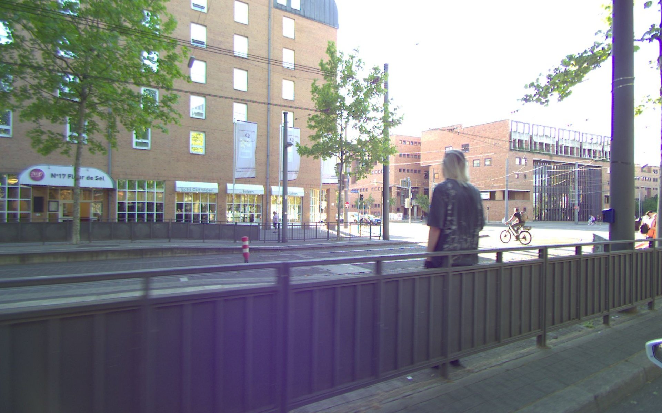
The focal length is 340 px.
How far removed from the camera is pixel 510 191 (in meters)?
73.7

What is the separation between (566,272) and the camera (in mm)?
3742

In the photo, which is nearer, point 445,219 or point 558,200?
point 445,219

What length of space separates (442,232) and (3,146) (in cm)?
2880

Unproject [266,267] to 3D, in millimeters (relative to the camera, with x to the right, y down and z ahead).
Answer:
(-1854, 1554, 9330)

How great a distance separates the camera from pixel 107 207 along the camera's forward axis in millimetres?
24032

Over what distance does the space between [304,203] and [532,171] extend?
200 feet

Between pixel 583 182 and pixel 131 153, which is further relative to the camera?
pixel 583 182

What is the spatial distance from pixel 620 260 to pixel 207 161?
2730cm

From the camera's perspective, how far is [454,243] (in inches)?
112

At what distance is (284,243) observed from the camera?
14.6 metres

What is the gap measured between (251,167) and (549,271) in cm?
2236

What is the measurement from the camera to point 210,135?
27.6 m

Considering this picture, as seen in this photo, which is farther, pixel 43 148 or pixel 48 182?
pixel 48 182

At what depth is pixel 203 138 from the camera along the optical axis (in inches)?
1076

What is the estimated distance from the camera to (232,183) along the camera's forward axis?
28.2 m

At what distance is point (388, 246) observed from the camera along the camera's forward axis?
14.6m

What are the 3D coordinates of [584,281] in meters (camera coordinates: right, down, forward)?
(2.92, 0.81, 3.95)

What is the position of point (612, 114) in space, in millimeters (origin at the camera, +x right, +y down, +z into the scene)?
(3971, -1291, 4830)

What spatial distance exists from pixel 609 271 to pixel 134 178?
27816 millimetres

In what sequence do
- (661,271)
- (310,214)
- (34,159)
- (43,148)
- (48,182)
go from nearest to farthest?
(661,271) → (43,148) → (48,182) → (34,159) → (310,214)

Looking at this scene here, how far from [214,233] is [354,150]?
847 centimetres

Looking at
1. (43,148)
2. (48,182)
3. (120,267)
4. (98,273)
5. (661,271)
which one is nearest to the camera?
(661,271)
